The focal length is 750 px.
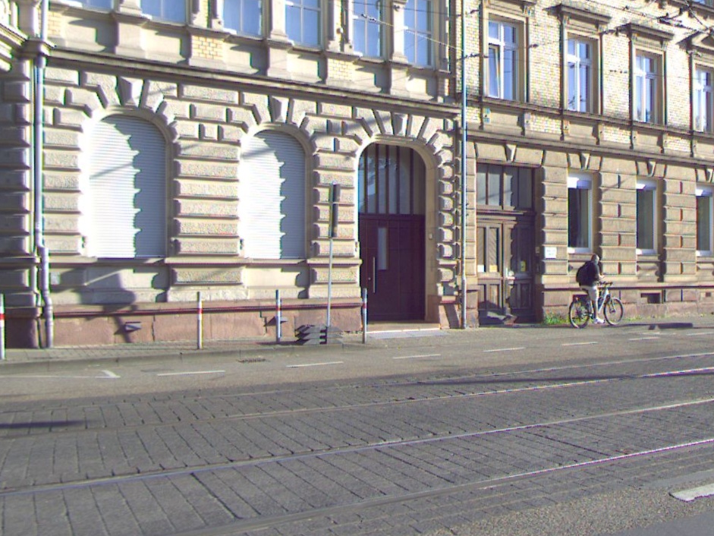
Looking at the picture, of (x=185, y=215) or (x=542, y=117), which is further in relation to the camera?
(x=542, y=117)

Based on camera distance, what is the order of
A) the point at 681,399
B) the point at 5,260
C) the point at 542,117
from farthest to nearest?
the point at 542,117 > the point at 5,260 > the point at 681,399

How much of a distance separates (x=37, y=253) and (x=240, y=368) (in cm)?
472

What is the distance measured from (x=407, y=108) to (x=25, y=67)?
7.63m

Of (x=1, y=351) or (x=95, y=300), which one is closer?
(x=1, y=351)

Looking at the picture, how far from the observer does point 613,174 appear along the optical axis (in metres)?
20.1

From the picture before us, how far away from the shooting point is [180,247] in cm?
1477

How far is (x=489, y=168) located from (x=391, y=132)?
5874mm

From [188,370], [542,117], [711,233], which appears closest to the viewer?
[188,370]

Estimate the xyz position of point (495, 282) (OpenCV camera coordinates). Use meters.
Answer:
(3.50, 0.34, 18.57)

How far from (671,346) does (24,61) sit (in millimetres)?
12284

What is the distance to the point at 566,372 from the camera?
398 inches

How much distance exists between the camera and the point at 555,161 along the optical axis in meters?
19.1

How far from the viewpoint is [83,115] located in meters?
14.0

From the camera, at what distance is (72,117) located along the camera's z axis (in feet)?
45.4

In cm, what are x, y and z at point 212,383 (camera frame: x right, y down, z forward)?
(-179, 139, 969)

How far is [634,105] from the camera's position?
820 inches

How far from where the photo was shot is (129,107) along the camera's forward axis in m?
14.4

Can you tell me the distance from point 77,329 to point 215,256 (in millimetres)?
2754

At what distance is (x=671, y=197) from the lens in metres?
21.2

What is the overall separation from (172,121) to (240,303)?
357 cm

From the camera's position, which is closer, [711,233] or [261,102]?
[261,102]

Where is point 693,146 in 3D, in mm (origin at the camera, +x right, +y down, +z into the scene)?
(10310, -3554, 21755)
